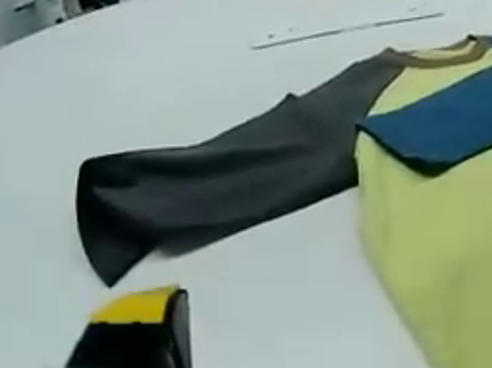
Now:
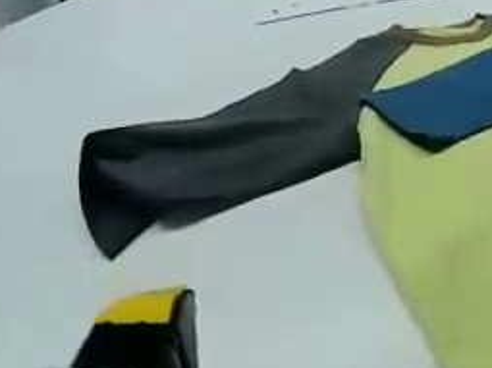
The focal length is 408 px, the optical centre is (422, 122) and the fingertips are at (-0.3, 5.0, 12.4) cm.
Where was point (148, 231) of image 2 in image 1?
[146, 258]
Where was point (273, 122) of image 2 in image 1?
[268, 149]
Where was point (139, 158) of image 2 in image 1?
[136, 186]
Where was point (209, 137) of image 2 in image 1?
[205, 165]
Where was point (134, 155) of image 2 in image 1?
[130, 182]
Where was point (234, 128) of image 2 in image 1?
[230, 155]
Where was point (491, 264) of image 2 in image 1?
out of view
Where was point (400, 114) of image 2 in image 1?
[396, 139]
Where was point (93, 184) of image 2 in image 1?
[90, 210]
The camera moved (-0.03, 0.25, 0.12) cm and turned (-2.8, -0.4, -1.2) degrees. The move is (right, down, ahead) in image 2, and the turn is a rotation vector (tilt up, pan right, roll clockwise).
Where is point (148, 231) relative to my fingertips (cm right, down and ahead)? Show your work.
Same point in image 1: (146, 258)
Lens distortion: too large to triangulate
Depth by eye ≈ 22.3 cm
Right of the camera ≈ -18.5 cm
Down from the camera ≈ 7.3 cm
Offset = (right, down, depth) - fingertips = (-18.5, 7.3, 22.3) - (-0.3, 5.0, 12.4) = (-18.2, 2.3, 9.9) cm
Would closing now pinch that exact spot? no
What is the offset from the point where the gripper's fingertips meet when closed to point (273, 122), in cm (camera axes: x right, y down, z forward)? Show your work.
Same point in image 1: (268, 149)
Lens distortion: small
Corrected for the turn = (268, 149) rotated by (2.8, 0.4, 1.2) degrees = (271, 126)
Shift in y = 126 - 122 = 4 px, too small to triangulate
Depth by eye ≈ 31.6 cm
Right of the camera ≈ -12.1 cm
Down from the camera ≈ 0.0 cm
Offset = (right, down, depth) - fingertips = (-12.1, 0.0, 31.6) - (-0.3, 5.0, 12.4) = (-11.8, -5.0, 19.2) cm
Would closing now pinch that exact spot? no
